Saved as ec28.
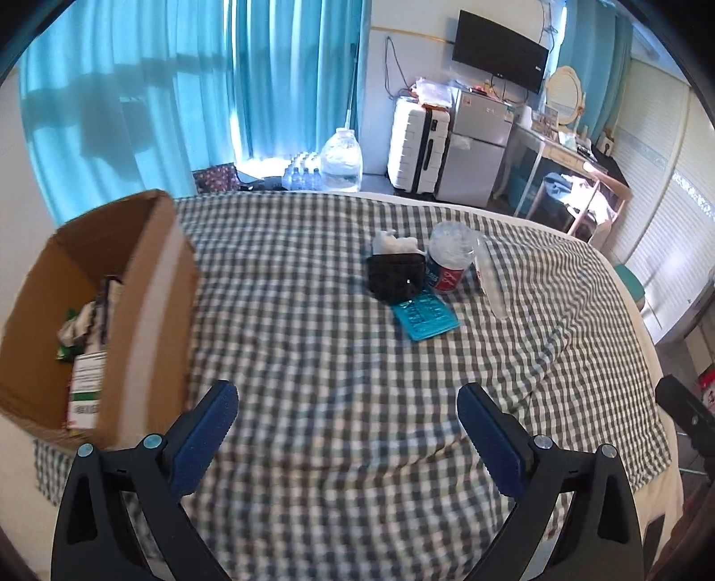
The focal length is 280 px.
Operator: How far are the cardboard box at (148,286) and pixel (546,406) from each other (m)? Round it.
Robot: 0.5
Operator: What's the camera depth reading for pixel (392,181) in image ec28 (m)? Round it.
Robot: 1.7
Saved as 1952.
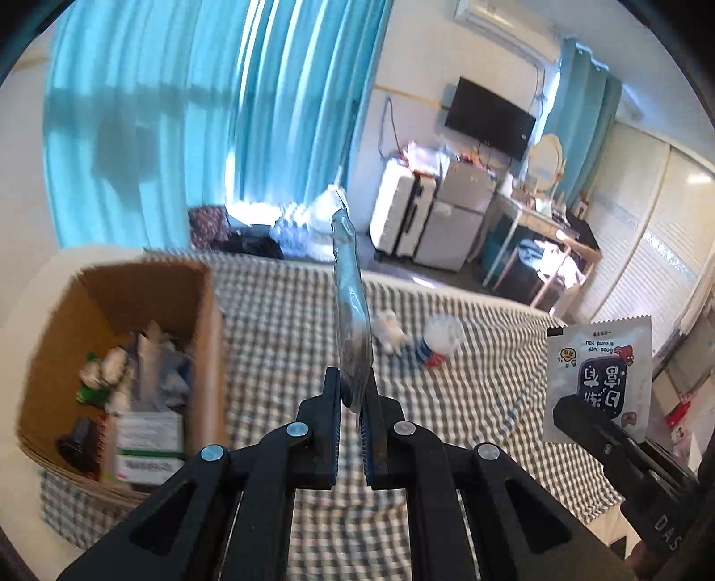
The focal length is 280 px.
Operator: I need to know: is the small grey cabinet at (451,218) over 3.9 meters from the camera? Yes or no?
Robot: No.
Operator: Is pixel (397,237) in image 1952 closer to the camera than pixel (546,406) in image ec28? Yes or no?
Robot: No.
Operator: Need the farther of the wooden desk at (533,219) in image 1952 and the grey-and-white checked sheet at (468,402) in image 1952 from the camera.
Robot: wooden desk
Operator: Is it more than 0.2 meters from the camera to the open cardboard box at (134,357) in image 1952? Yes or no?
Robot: Yes.
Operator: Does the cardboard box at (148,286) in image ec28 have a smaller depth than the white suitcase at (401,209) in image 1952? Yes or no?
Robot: Yes.
